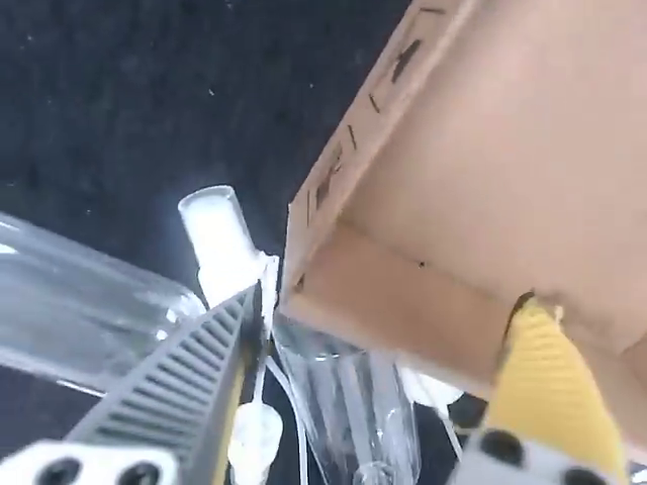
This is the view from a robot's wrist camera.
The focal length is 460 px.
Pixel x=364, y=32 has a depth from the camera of 128 millimetres.
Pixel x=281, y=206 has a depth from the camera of 153 millimetres.
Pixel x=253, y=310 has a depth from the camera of 119 millimetres.
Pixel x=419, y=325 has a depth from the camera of 134 millimetres.
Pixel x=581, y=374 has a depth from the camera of 92 millimetres.
